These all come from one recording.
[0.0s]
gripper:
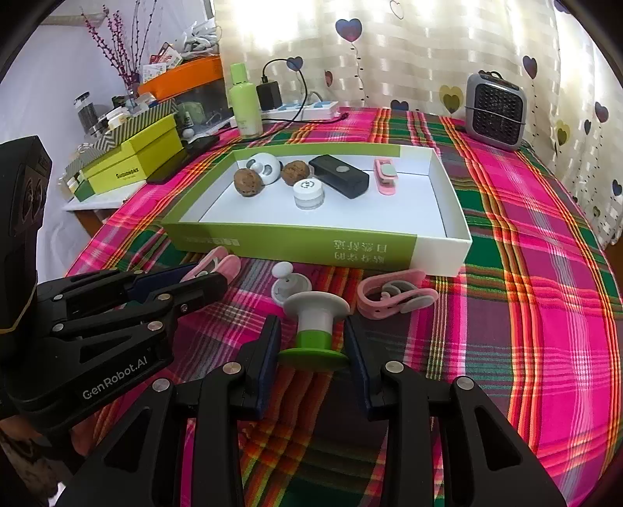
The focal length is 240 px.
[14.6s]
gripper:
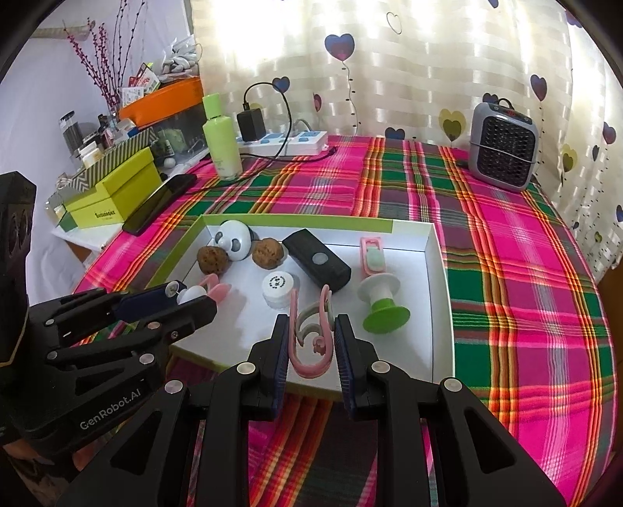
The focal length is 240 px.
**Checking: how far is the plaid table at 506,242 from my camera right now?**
It's roughly 8 inches from the lens.

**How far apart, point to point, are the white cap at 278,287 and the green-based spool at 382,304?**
Just about 3 inches.

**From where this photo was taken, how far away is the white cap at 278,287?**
That's 7 inches.

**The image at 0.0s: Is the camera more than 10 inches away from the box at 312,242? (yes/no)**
no

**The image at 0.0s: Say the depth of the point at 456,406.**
I'd say 2 inches.

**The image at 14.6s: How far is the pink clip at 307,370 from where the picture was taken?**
4 inches or so.

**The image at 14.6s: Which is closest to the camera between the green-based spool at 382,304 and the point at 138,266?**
The green-based spool at 382,304, I think.

